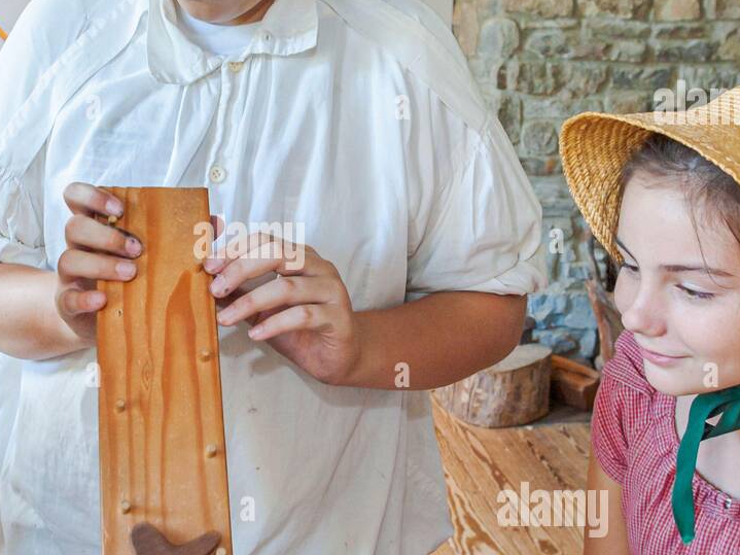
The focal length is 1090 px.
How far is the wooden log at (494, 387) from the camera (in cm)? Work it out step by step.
Endpoints: (442, 409), (550, 349)
Physical span ≈ 37.2 cm
Span in the image = √((550 - 442)² + (409 - 349)²) = 124 px
Depth = focal length · physical span / span in the image = 1090 · 37.2 / 124 = 327.0 cm
